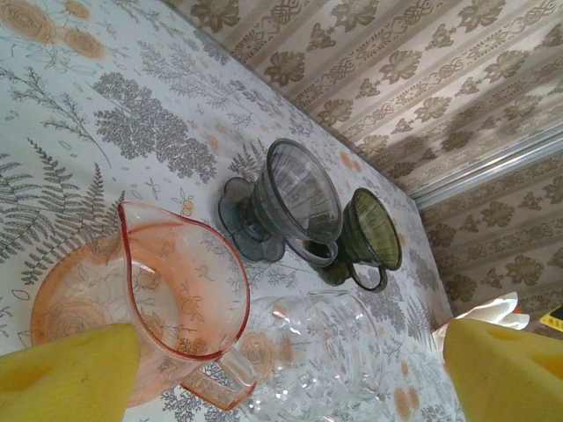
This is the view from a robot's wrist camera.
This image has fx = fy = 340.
Q1. If I poke the right side of the pink dripper at (x=168, y=281), as seen in the image, does it move closer to the grey dripper at (x=299, y=198)?
a) no
b) yes
A1. a) no

Q2. If a laser pointer held at the grey dripper at (x=299, y=198) put its dot on the pink dripper at (x=168, y=281), in which direction across the image was it shining, right or left?
a) left
b) right
A2. a) left

Q3. Printing this photo line by line beginning at the top, would the pink dripper at (x=168, y=281) start printing later than the grey dripper at (x=299, y=198)?
a) yes
b) no
A3. a) yes

Q4. Which of the grey dripper at (x=299, y=198) or the pink dripper at (x=168, y=281) leaves more empty space between itself and the bottom of the image?
a) the grey dripper
b) the pink dripper
A4. a) the grey dripper

